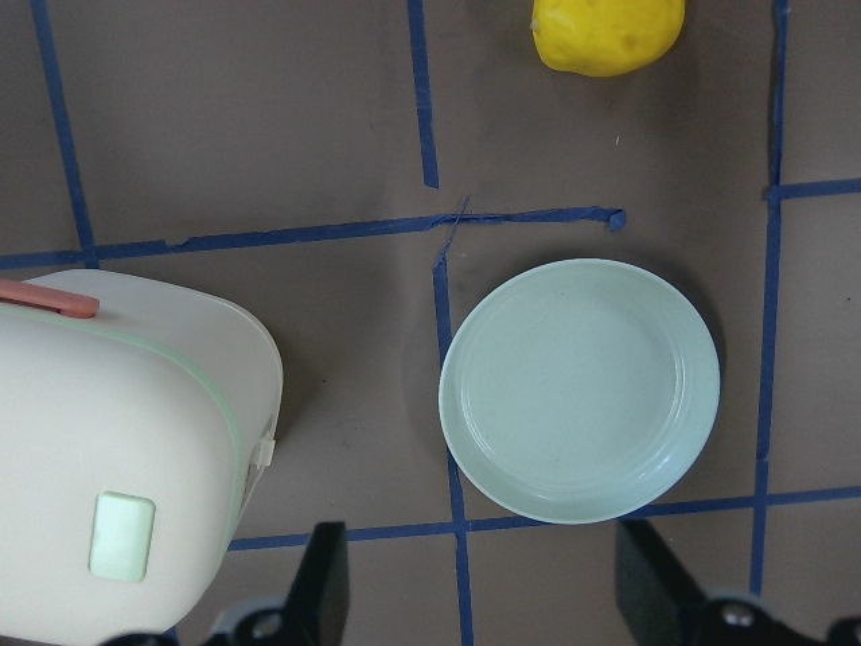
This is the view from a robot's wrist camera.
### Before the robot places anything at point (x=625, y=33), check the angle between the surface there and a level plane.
18°.

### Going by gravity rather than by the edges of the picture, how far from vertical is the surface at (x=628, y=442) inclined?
86°.

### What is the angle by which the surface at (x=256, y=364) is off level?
86°.

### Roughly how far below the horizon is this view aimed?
76°.

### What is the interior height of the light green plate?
1.6 cm.

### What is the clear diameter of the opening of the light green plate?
18.9 cm.

